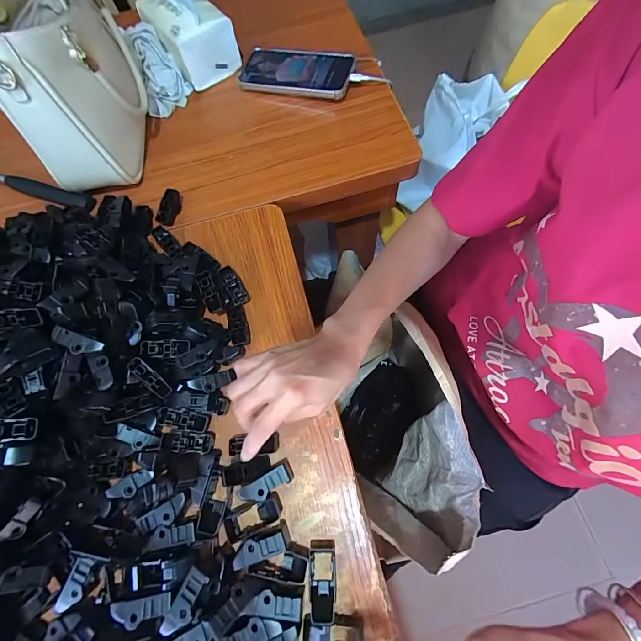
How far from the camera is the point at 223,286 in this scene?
375mm

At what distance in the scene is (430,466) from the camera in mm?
425

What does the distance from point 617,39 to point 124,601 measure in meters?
0.507

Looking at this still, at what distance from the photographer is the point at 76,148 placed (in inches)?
14.98

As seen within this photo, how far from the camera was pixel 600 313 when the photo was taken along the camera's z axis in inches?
8.50

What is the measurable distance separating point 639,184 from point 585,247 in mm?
41

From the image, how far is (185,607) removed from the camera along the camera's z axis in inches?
10.16

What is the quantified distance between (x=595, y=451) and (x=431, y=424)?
0.600 ft

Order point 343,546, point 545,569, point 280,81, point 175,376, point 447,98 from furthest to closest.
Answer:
point 545,569 > point 447,98 > point 280,81 > point 175,376 > point 343,546

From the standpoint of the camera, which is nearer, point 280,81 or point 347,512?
point 347,512

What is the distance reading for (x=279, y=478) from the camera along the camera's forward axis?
305 millimetres

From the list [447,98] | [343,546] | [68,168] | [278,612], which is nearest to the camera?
[278,612]

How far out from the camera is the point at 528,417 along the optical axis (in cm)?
31.5

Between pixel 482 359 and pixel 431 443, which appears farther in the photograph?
pixel 431 443

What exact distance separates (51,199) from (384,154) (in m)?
0.454

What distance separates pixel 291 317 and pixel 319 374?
10.7cm

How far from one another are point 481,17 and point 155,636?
6.398ft

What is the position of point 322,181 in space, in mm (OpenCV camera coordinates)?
(3, -183, 433)

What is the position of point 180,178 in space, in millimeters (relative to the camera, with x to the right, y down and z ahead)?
(-192, -195, 452)

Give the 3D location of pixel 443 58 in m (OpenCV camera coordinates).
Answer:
(0.527, -1.121, 1.399)

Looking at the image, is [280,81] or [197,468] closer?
[197,468]

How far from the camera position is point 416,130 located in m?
0.666

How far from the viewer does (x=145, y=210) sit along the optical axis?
0.425 metres
